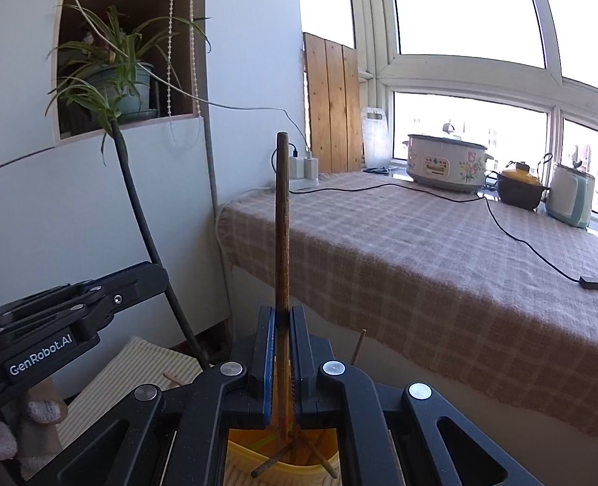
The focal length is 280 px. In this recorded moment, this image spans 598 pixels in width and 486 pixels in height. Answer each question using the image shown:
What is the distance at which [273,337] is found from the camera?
0.096 metres

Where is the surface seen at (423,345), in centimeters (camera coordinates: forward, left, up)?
(32.4, -16.6, -13.4)

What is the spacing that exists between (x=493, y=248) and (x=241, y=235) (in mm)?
458

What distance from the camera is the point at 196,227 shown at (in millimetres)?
573

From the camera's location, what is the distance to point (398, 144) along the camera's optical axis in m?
1.026

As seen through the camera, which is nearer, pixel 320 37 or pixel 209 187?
pixel 209 187

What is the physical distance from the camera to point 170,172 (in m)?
0.491

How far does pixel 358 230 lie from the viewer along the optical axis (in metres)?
0.436

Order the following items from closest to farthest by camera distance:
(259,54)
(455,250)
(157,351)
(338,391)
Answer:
(338,391), (455,250), (157,351), (259,54)

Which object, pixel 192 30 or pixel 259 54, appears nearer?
pixel 192 30

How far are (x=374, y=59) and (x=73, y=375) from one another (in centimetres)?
135.7

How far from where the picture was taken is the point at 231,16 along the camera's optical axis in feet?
1.459

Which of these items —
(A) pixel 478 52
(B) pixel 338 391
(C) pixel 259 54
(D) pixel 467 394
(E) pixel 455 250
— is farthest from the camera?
(A) pixel 478 52

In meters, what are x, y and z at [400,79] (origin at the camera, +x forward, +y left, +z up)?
(0.857, -0.386, 0.602)

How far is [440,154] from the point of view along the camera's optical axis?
0.645 metres

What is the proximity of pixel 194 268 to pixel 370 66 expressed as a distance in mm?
942

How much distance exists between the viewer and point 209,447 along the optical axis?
0.155 feet

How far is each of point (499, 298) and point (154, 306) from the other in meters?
0.623

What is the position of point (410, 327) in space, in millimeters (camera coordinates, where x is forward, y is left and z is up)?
(335, -148, -110)

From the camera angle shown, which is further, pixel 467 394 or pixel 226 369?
pixel 467 394

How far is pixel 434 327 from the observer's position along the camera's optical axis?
30.7 centimetres

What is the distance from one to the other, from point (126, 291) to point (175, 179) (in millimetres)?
431

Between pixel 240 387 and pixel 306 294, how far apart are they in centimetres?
39.4
